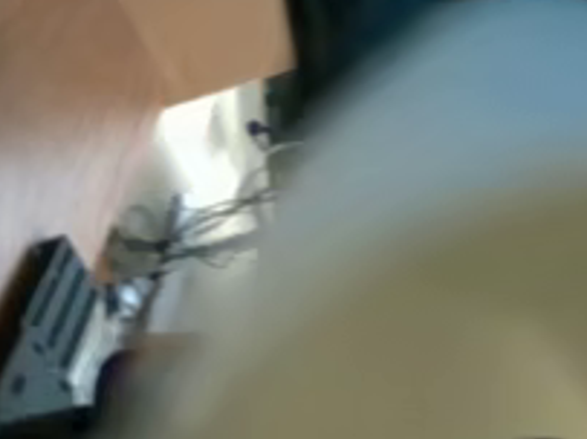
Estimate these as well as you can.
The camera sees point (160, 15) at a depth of 98.6 centimetres.
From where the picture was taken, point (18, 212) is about 67.8 centimetres away.
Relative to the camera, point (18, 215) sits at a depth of 67.7 centimetres.
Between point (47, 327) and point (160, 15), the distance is 45.1 centimetres.
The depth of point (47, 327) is 64.0 centimetres.
